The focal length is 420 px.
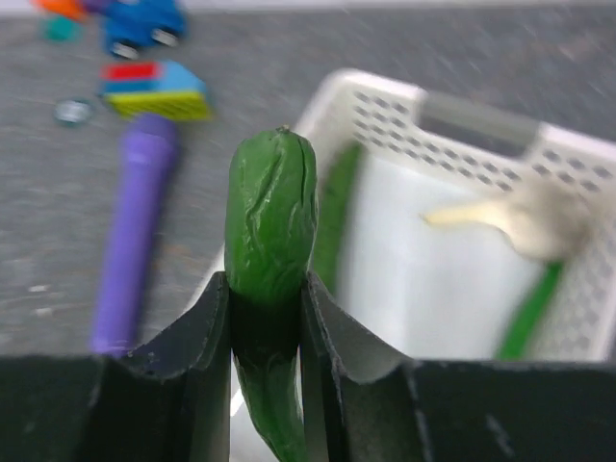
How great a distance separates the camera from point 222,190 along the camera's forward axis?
1.245 ft

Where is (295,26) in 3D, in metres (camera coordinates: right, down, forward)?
(-0.014, -0.221, 0.448)

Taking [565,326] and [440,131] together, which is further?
[440,131]

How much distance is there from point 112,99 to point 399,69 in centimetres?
28.5

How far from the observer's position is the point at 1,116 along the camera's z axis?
0.452m

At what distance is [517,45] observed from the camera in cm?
40.4

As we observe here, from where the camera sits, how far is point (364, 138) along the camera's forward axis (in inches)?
14.02

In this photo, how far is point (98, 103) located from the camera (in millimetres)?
440

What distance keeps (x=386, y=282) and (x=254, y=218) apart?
0.231m

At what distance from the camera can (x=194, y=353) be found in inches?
2.99

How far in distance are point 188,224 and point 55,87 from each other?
0.859ft

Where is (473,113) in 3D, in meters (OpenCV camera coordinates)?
(0.110, -0.079, 0.289)

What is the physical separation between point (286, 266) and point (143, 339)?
10.27 inches

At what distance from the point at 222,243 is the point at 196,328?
0.274m

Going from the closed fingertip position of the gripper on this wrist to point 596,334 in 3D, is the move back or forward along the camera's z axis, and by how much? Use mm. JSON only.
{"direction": "forward", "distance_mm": 80}

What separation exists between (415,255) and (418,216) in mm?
34

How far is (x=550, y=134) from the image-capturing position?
272 millimetres

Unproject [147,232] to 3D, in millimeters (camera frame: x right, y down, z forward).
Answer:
(-137, 1, 346)

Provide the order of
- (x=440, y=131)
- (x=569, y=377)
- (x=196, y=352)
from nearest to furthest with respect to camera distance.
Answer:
(x=569, y=377), (x=196, y=352), (x=440, y=131)

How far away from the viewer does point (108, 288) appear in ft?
1.056

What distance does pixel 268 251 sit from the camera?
0.117m

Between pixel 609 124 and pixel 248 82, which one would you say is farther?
pixel 248 82

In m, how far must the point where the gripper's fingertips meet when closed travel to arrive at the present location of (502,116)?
0.215

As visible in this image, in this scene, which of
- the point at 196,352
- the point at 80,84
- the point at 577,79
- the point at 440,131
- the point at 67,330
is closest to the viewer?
the point at 196,352

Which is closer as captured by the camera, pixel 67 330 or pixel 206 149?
pixel 67 330

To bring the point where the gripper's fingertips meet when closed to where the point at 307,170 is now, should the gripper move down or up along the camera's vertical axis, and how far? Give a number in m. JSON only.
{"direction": "up", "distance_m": 0.034}

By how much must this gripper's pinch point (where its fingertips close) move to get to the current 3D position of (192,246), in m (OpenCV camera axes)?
(-0.088, -0.003, 0.212)
